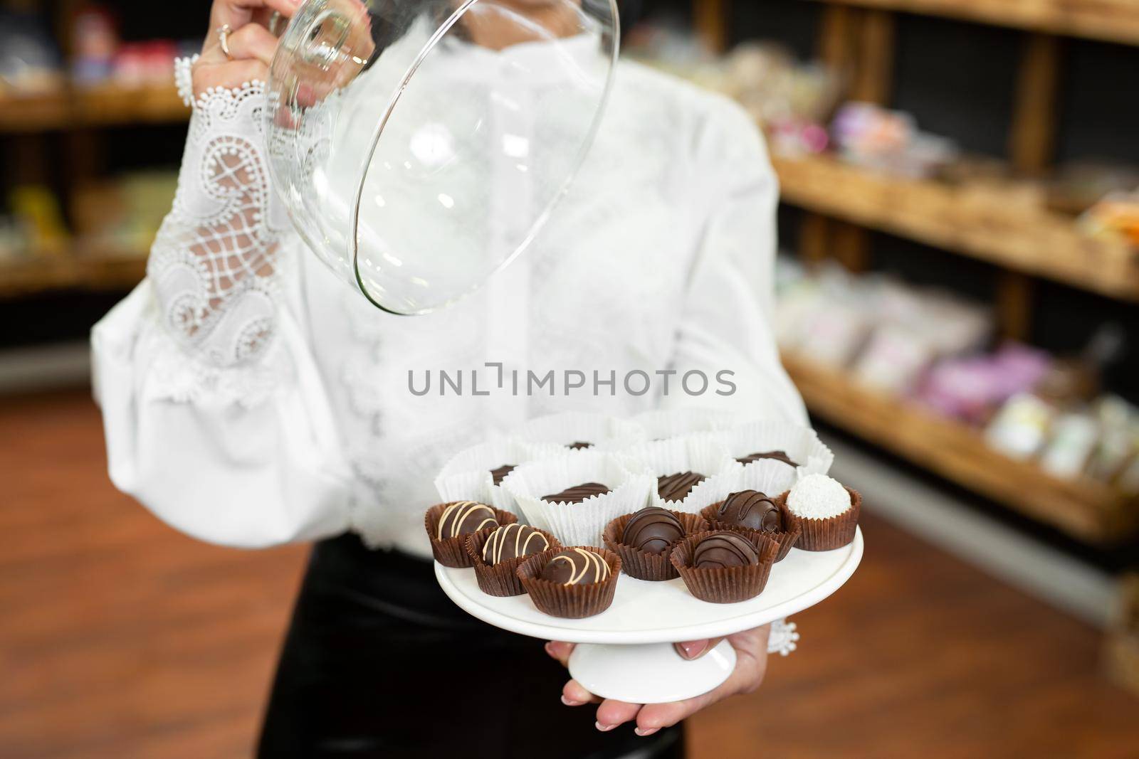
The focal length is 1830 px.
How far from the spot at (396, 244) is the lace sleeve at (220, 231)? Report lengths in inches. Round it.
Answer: Looks like 6 in.
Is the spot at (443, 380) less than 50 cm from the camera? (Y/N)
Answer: N
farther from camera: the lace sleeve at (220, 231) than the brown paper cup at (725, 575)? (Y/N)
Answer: Y
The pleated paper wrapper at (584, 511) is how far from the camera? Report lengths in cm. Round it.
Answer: It's roughly 94 cm from the lens.
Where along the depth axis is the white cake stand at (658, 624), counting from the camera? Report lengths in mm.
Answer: About 873 mm from the camera.
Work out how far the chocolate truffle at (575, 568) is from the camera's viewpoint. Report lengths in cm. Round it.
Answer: It's roughly 88 cm from the lens.
